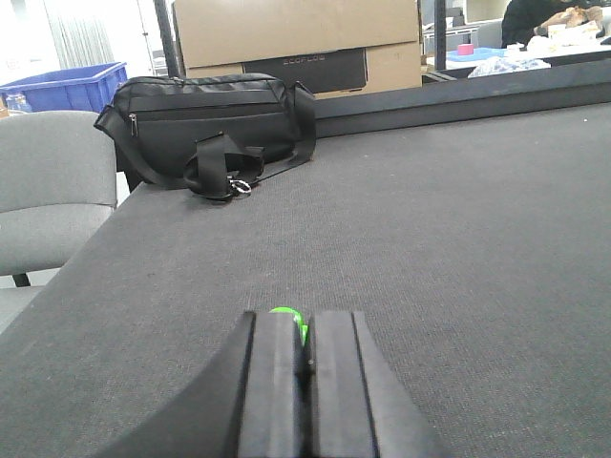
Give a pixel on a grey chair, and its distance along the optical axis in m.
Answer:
(48, 182), 1.164 m

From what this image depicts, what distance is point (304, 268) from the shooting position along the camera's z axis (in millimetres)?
453

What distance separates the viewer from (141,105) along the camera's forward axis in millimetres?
760

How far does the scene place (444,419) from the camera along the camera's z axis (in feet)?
0.887

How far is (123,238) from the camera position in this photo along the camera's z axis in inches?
23.23

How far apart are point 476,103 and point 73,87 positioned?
1.123m

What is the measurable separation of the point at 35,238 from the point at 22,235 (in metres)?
0.037

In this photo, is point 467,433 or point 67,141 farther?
point 67,141

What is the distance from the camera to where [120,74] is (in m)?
1.611

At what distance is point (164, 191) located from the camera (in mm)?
746

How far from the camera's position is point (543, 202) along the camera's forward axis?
0.527 m

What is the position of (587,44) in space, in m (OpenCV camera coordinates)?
(1.287, -0.720, 2.075)

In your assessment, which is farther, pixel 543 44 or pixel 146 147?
pixel 543 44

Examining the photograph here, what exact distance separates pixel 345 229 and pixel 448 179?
19.4 cm

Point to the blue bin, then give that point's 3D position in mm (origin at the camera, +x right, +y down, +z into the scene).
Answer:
(67, 86), at (-668, -357, 1387)

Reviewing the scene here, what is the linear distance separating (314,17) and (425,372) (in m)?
0.727

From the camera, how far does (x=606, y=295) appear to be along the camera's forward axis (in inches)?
14.06

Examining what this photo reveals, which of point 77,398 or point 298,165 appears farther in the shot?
point 298,165

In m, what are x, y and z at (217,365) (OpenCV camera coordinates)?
(-0.014, 0.029, 0.086)
